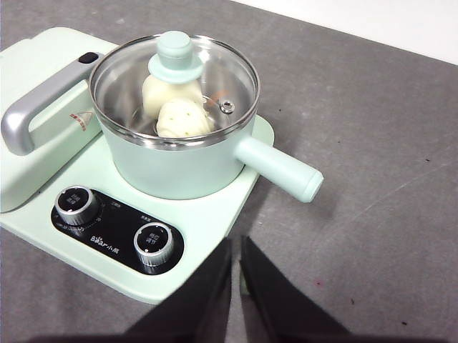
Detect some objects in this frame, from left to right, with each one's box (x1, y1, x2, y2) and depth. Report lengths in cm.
- glass pot lid: [89, 35, 259, 150]; 34.5 cm
- light green pot: [89, 36, 323, 202]; 29.5 cm
- white steamed bun: [142, 75, 204, 119]; 33.1 cm
- white steamed bun: [157, 97, 214, 138]; 30.2 cm

